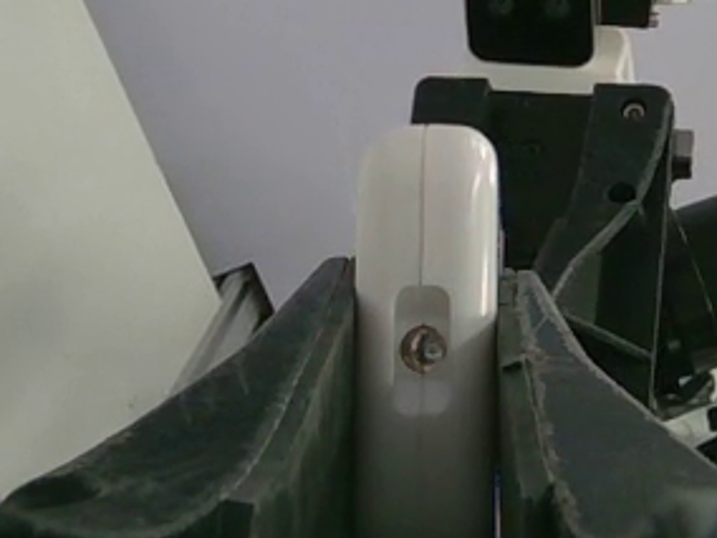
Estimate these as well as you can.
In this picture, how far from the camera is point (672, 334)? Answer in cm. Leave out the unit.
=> 37.4
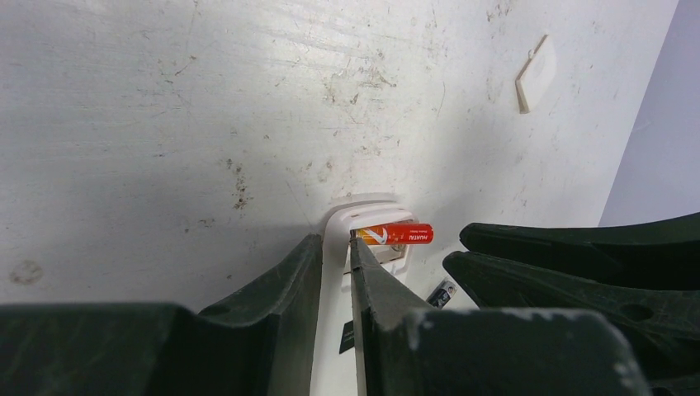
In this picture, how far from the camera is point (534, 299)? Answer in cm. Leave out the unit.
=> 16.0
